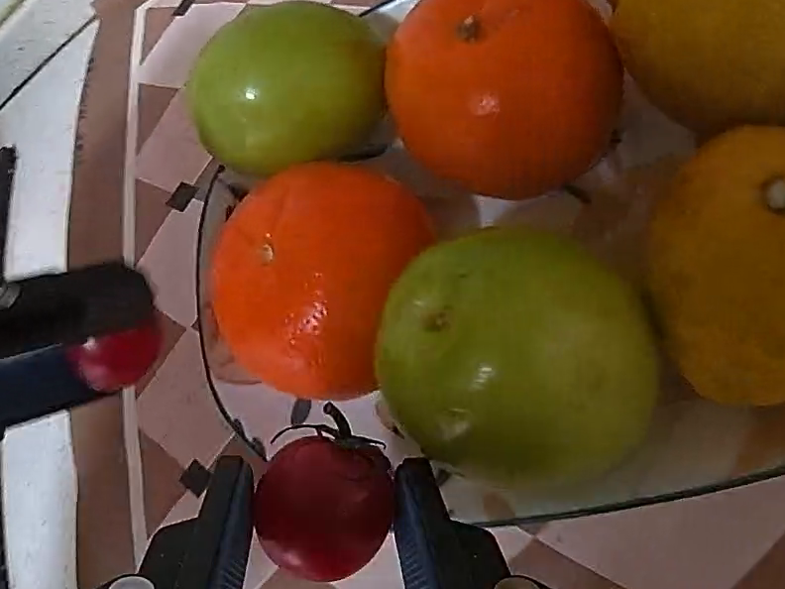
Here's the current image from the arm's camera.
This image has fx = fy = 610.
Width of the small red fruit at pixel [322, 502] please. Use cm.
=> Somewhere near 3.0 cm.
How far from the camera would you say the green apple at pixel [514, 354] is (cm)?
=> About 10.2 cm from the camera.
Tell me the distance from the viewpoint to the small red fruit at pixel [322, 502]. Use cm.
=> It's roughly 10.9 cm from the lens.
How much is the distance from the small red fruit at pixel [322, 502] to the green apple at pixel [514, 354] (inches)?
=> The distance is about 1.7 in.
